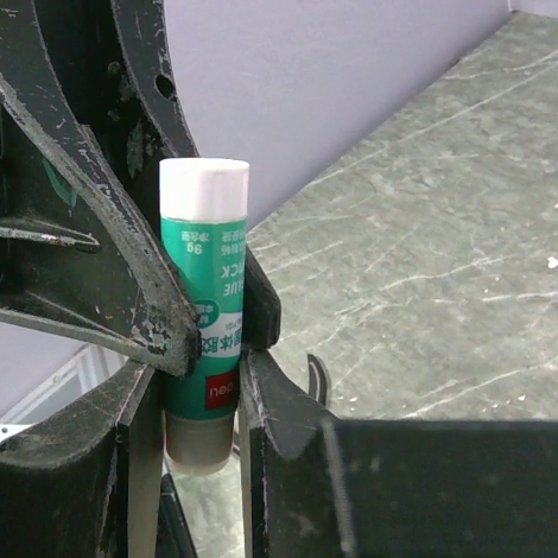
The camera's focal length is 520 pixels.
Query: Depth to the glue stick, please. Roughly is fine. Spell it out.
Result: One hundred eleven millimetres
